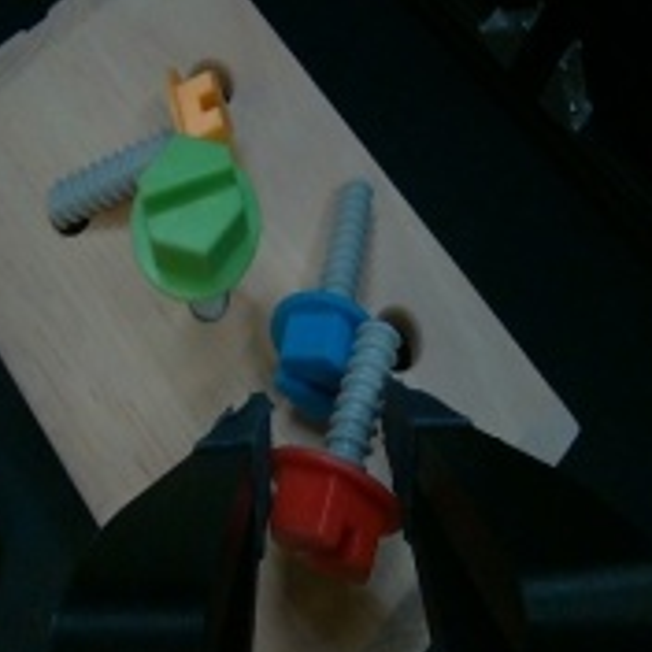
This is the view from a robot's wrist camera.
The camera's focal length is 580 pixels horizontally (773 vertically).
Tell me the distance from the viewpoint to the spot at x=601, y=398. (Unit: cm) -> 29.2 centimetres
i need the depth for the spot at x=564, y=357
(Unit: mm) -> 296 millimetres
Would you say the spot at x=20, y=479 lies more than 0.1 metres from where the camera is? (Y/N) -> Y
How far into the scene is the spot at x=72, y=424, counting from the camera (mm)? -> 158 millimetres
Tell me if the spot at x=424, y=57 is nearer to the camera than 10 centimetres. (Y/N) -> N
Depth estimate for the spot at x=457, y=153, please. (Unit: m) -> 0.321 metres
